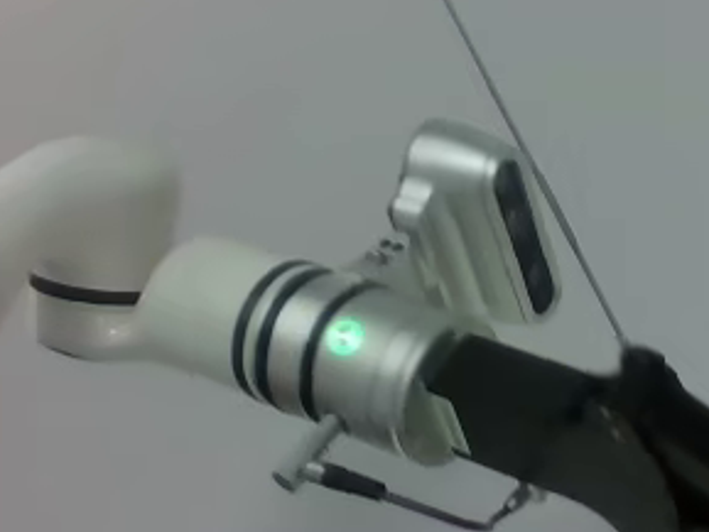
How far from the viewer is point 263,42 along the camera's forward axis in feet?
2.769

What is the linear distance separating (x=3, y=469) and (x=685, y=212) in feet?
1.362

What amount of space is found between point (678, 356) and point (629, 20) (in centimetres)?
20.3

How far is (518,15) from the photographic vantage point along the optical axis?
872mm

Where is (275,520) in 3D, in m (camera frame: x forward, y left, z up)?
(0.835, 0.044, -0.143)

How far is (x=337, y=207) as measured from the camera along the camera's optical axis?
2.784 feet

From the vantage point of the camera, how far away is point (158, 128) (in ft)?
2.733

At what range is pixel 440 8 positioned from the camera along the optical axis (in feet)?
2.829

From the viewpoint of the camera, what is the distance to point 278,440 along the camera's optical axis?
837 mm

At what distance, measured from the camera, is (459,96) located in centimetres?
86.3

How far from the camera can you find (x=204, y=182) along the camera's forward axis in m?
0.837

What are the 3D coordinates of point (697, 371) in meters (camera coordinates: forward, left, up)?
(0.880, -0.207, -0.063)

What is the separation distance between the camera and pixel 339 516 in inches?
33.08

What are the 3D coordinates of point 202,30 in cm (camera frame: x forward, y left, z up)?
(83.9, 8.2, 12.8)

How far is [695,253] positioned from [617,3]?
6.16 inches

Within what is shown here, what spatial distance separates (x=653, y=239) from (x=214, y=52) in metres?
0.276

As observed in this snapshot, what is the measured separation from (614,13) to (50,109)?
12.85 inches

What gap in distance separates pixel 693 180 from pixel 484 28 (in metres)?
0.155
